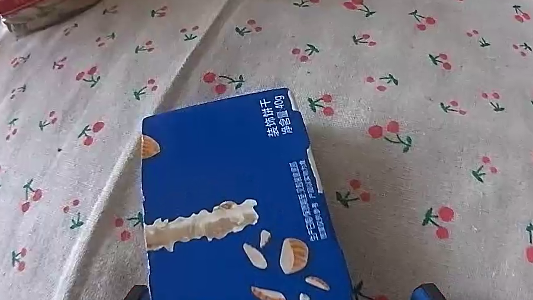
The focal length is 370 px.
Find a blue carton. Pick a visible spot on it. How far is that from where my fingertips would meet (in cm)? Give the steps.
Where the fingertips would meet: pixel (288, 292), depth ~ 12.9 cm
Blue carton: pixel (248, 273), depth ~ 10.1 cm
Forward = object depth - fingertip depth = 10.1 - 12.9 = -2.8 cm
Right of the fingertips ~ -1.2 cm
Down from the fingertips ~ -1.4 cm
Total distance = sqrt(forward**2 + right**2 + down**2) = sqrt((-2.8)**2 + (-1.2)**2 + (-1.4)**2) = 3.4 cm
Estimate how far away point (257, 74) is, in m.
0.161
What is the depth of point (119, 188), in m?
0.138
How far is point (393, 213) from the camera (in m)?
0.132
